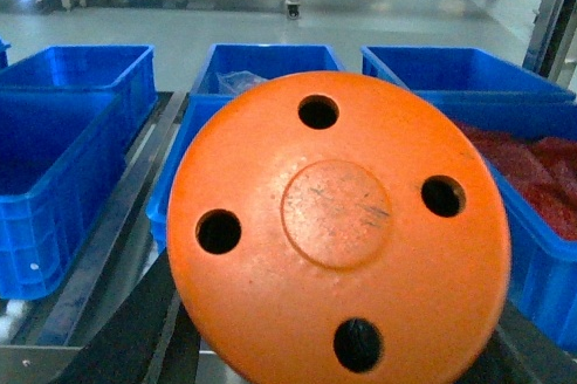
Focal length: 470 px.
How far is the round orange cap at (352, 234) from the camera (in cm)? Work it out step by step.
Real span: about 4.8 cm
Edge pixels: (167, 234), (508, 234)
Span in pixels = 508 - 167 = 341 px
Depth = focal length * real span / span in pixels = 470 * 4.8 / 341 = 6.6 cm
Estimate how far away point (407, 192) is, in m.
0.065
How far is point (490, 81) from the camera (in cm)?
125.6
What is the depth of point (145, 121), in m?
1.220
